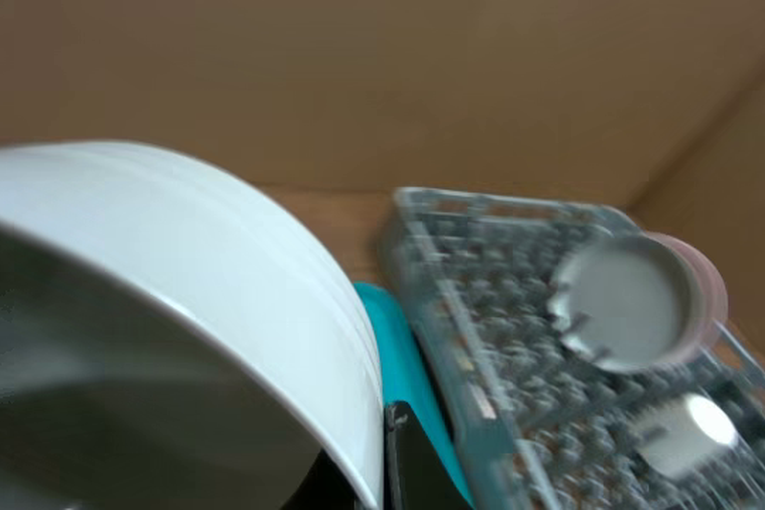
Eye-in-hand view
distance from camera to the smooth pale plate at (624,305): 62cm
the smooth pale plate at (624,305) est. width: 18cm
